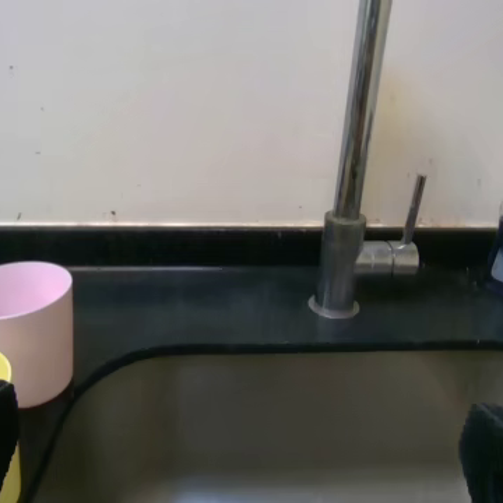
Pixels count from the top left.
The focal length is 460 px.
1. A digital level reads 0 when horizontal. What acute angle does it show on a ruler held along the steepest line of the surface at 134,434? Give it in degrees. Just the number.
61
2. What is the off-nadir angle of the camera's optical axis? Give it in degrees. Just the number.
63
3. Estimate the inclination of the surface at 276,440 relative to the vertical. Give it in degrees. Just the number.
21
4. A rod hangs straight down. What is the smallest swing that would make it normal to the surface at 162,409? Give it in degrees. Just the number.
60
